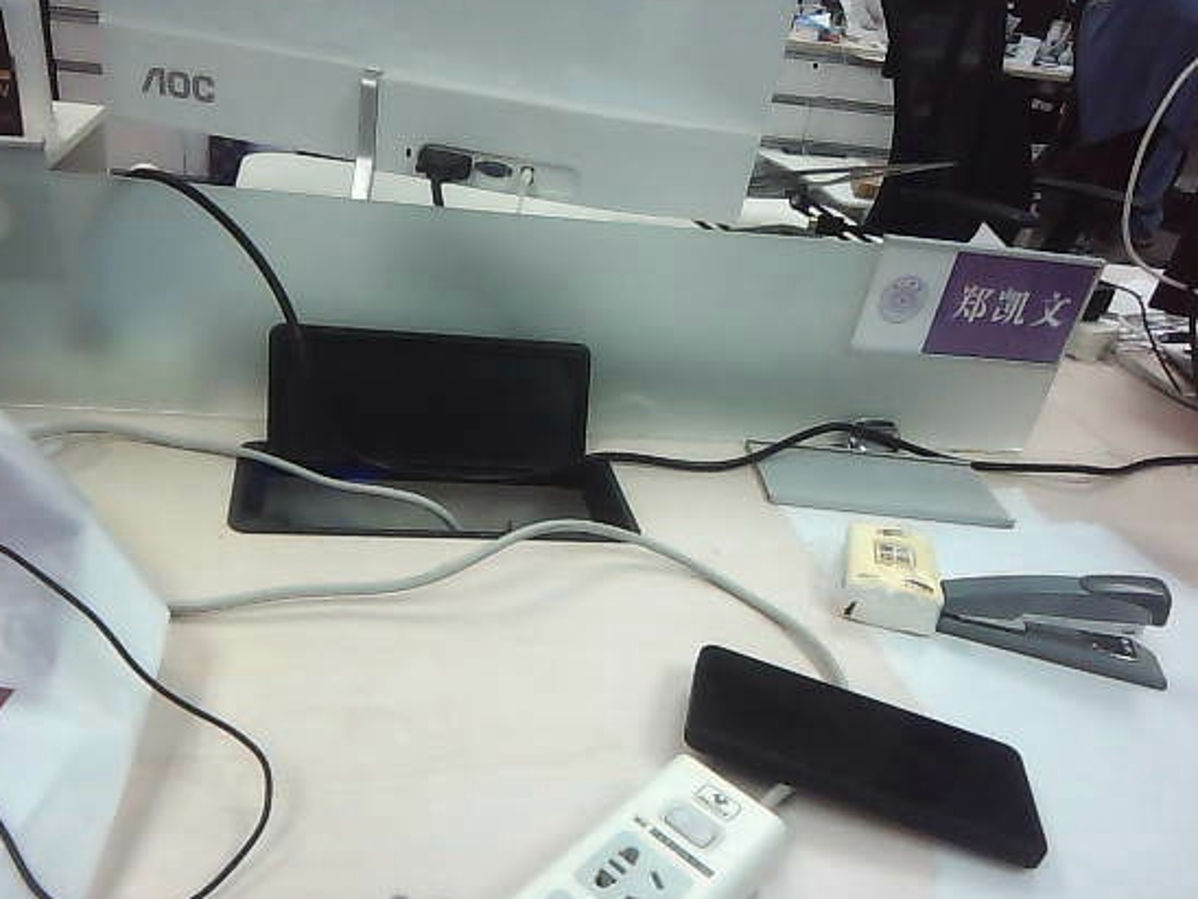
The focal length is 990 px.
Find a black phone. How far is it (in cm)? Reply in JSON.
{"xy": [938, 779], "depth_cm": 47.8}
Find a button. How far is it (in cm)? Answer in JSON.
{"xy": [689, 823], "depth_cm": 40.9}
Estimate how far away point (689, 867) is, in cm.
39.0
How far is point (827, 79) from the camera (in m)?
3.701
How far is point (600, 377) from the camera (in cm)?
75.2
